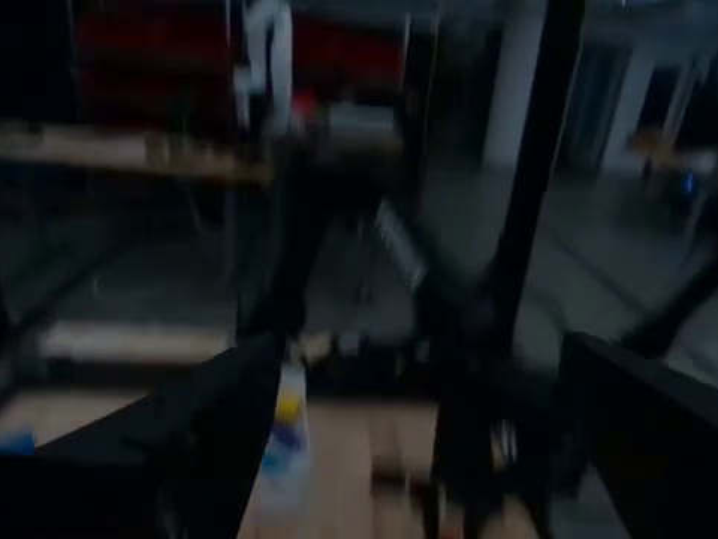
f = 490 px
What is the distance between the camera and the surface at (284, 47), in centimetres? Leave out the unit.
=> 232.7
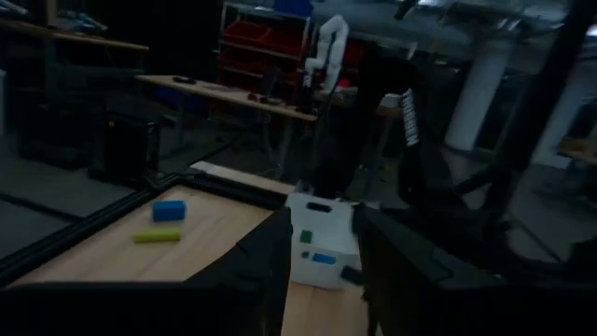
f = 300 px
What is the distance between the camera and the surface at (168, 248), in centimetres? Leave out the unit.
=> 52.5
